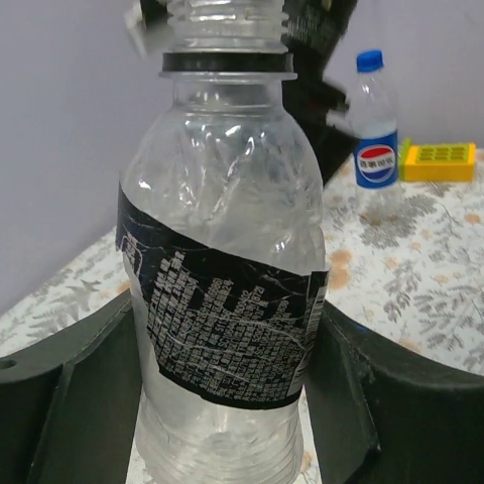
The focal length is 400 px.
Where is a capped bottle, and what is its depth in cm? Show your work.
Location: (376, 141)
Edges: (369, 50), (379, 222)
Apparent size = sqrt((379 - 369)**2 + (222 - 50)**2) = 172 px
Physical size ~ 23.7 cm
Depth = focal length * physical size / apparent size = 400 * 23.7 / 172 = 55.1 cm
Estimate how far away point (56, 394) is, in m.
0.066
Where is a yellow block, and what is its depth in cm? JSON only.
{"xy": [438, 162], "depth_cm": 61.1}
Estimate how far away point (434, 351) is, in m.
0.403
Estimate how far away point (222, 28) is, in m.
0.098
